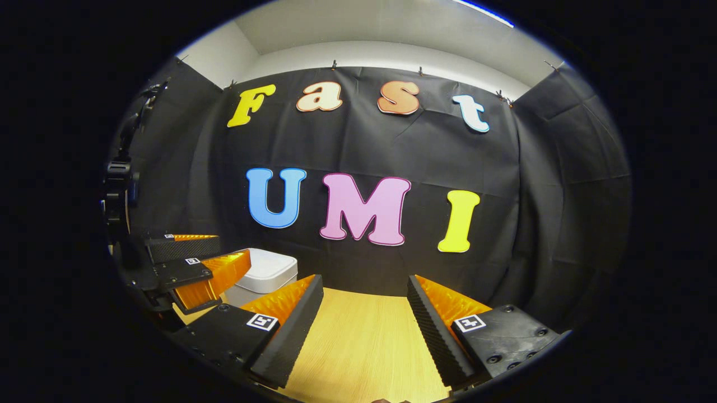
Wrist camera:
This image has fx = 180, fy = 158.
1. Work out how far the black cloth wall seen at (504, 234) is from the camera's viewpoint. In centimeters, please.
72.4 cm
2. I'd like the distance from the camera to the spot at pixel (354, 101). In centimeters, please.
73.9 cm
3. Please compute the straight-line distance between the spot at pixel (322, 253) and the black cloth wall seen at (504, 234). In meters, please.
0.950 m
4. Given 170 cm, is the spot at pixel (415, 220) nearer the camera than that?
yes
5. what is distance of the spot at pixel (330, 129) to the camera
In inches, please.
29.4 in
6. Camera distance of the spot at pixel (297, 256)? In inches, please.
31.7 in
